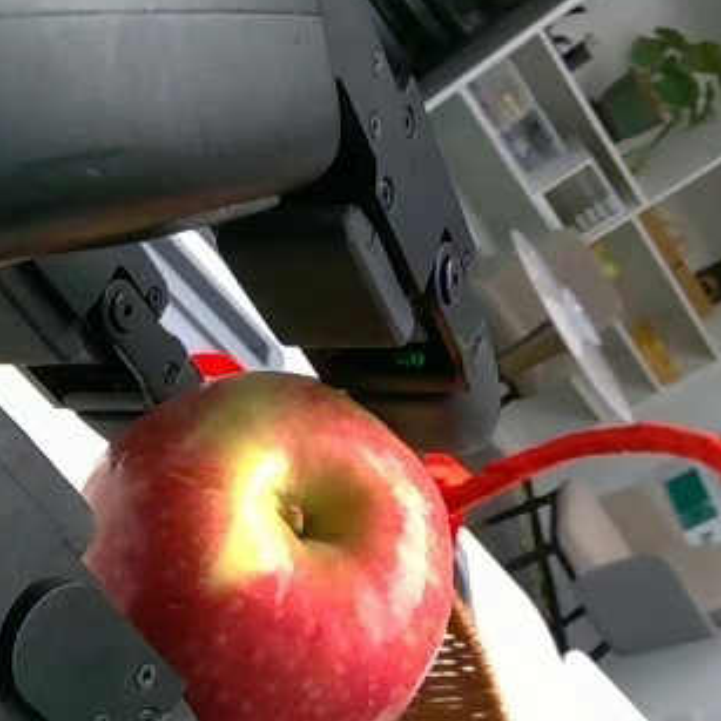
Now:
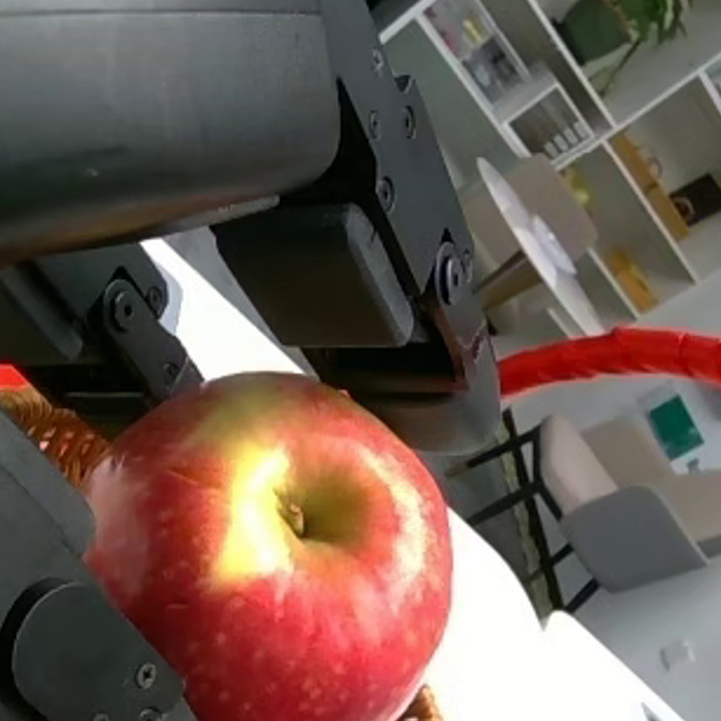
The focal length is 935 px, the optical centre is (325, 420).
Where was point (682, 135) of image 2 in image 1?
[709, 215]
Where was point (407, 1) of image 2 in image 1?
[451, 74]
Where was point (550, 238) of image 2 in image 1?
[578, 309]
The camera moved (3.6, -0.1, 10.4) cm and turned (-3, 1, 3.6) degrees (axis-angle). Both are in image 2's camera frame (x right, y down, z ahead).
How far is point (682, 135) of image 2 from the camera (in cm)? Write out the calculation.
Match in image 1: (709, 215)
Lens distortion: small
Corrected for the turn = (709, 215) rotated by (3, -1, -3.6) degrees = (680, 141)
Parallax in y = 141 - 135 = 6 px, too small to triangulate
Depth by eye: about 388.8 cm
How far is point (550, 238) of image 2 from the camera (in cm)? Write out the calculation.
Match in image 1: (578, 309)
Lens distortion: small
Corrected for the turn = (578, 309) rotated by (3, -1, -3.6) degrees = (554, 244)
Parallax in y = 244 - 238 = 6 px, too small to triangulate
Depth by eye: about 313.3 cm
